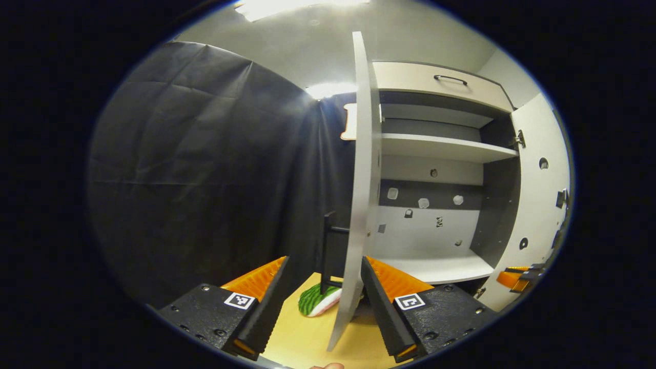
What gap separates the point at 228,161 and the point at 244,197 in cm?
20.1

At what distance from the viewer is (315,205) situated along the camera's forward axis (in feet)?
3.331

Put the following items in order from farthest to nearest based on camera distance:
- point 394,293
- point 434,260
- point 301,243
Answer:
1. point 301,243
2. point 434,260
3. point 394,293

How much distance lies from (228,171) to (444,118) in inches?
35.60

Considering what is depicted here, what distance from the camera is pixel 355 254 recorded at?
0.144 metres

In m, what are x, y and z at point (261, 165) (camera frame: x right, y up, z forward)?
(-0.329, 0.126, 0.760)

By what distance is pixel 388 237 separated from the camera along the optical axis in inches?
21.69

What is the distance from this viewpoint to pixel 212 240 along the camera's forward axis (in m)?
0.555

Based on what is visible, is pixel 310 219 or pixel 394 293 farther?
pixel 310 219

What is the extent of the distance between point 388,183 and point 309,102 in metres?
0.839

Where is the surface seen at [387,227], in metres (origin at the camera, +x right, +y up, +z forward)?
(0.218, -0.165, 0.556)

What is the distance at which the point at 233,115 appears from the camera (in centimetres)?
60.5

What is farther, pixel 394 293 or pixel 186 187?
pixel 186 187

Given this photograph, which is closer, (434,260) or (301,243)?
(434,260)

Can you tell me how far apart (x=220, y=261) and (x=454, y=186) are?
1.041 metres

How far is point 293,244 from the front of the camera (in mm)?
882

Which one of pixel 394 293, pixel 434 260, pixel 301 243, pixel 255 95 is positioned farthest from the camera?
pixel 301 243

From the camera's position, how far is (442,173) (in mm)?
487

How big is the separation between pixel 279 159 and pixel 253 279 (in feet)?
2.691

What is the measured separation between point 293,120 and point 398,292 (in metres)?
1.011

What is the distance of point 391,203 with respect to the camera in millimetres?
562

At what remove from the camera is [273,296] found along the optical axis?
0.079 metres

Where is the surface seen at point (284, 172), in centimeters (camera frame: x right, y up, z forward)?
(-23.5, 9.1, 87.6)
